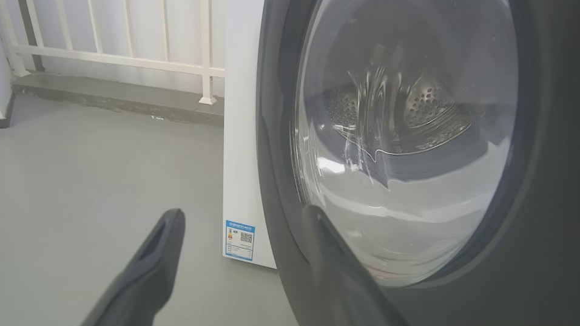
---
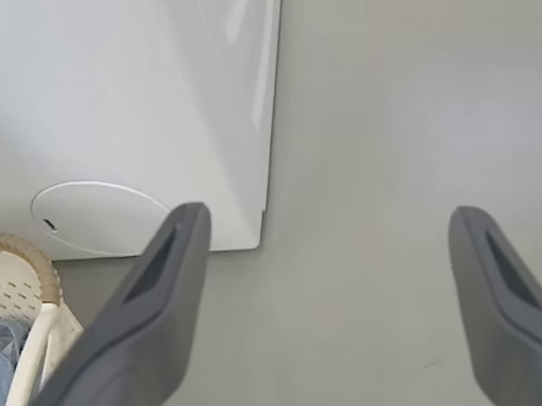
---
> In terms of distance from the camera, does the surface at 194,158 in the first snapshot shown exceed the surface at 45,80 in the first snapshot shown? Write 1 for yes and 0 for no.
0
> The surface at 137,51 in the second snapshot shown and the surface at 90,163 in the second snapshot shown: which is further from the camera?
The surface at 90,163 in the second snapshot shown
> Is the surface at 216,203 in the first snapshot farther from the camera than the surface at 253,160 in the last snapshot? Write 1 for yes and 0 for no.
1
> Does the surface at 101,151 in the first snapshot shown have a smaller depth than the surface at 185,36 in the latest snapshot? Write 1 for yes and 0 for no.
0
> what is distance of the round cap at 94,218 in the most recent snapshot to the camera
45.6 cm
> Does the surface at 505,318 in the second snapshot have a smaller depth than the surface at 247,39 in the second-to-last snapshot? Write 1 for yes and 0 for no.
1
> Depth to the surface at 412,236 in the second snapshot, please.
49.0 cm
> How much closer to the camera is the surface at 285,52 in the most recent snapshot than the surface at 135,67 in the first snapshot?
60.6 cm
